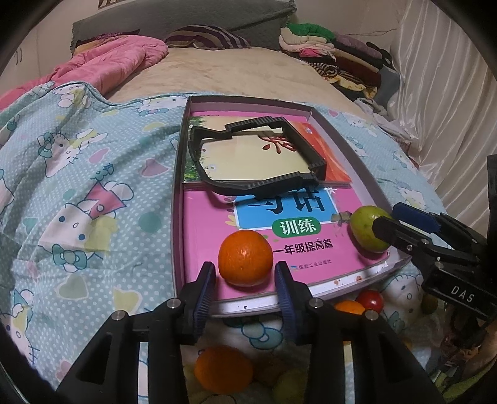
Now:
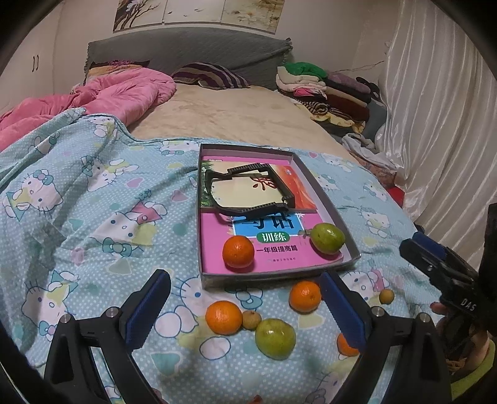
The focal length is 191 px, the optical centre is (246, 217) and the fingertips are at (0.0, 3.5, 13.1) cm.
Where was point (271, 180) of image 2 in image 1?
[287, 140]
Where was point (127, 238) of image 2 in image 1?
[78, 243]
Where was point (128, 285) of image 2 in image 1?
[82, 318]
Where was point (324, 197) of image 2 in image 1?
[360, 165]
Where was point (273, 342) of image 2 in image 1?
out of view
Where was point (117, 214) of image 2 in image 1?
[66, 207]
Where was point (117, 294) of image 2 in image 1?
[69, 333]
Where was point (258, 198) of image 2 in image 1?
[272, 167]
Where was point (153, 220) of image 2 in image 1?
[113, 210]
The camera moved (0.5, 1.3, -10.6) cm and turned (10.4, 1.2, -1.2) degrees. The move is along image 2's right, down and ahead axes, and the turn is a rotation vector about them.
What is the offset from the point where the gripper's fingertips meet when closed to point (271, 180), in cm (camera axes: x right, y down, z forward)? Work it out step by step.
In image 1: (287, 140)
Lens distortion: too large to triangulate
Estimated depth ≈ 36.6 cm
Right of the camera = (x − centre x) × depth ÷ focal length = (271 − 246) × 36.6 ÷ 191 = 4.8 cm
Down from the camera = (y − centre y) × depth ÷ focal length = (180 − 217) × 36.6 ÷ 191 = -7.1 cm
Offset = (right, down, depth) − fingertips = (4.8, -7.1, 36.6) − (0.0, 3.5, 13.1) = (4.8, -10.6, 23.5) cm
Between the fingers? no
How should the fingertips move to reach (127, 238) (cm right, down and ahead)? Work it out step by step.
In image 1: (78, 243)
Lens distortion: too large to triangulate
Estimated depth ≈ 21.6 cm
Right of the camera ≈ -15.7 cm
Down from the camera ≈ 2.8 cm
Offset = (right, down, depth) − fingertips = (-15.7, 2.8, 21.6) − (0.0, 3.5, 13.1) = (-15.7, -0.7, 8.5) cm
Between the fingers? no
